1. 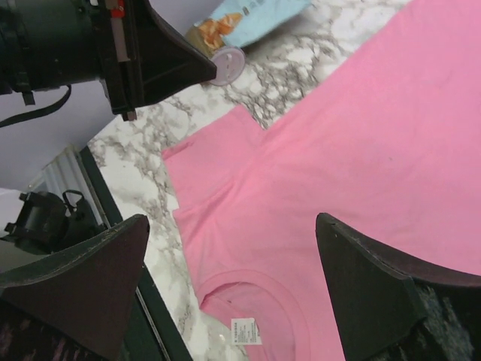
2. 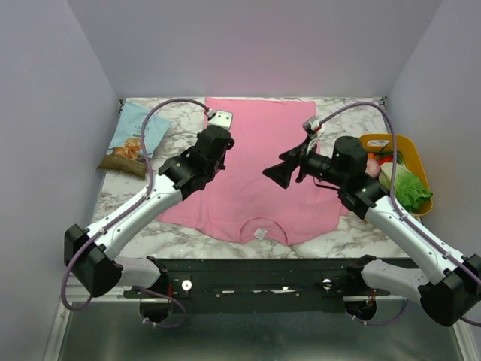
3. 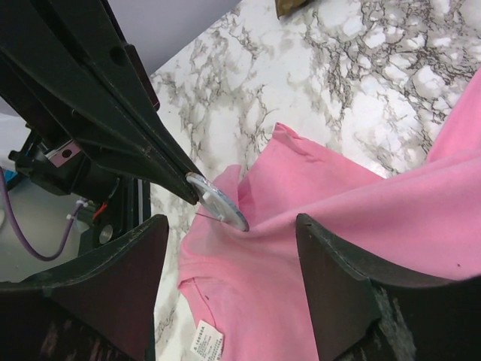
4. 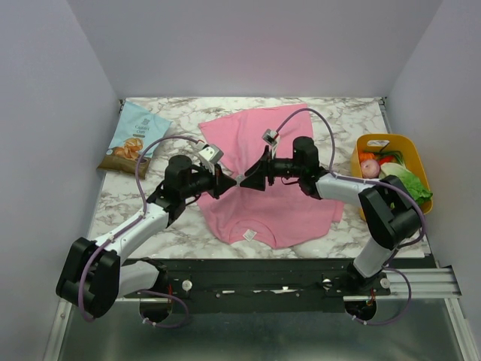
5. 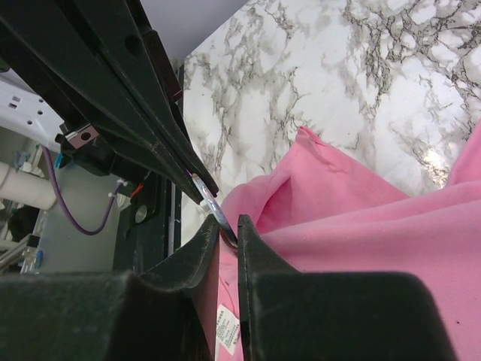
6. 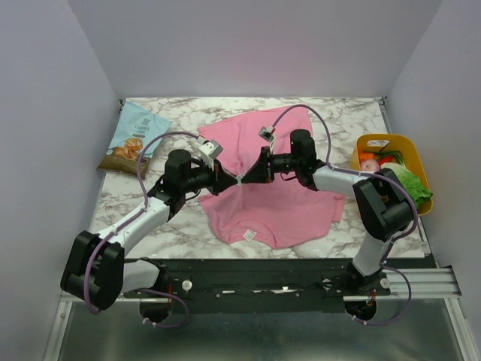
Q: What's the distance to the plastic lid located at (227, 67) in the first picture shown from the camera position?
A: 28.1 cm
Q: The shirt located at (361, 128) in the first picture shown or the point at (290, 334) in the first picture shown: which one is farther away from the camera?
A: the shirt located at (361, 128) in the first picture shown
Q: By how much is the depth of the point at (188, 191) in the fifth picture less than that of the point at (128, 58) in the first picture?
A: 4.0 cm
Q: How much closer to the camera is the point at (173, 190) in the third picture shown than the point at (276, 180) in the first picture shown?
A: 29.0 cm
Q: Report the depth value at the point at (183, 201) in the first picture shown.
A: 50.8 cm
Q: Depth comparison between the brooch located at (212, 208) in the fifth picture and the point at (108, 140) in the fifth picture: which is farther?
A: the point at (108, 140) in the fifth picture
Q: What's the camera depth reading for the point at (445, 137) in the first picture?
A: 38.6 cm
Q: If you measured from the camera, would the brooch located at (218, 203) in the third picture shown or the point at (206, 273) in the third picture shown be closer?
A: the brooch located at (218, 203) in the third picture shown
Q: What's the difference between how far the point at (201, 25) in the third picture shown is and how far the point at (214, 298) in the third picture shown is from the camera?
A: 29.5 cm
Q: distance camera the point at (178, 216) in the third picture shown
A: 38.8 cm
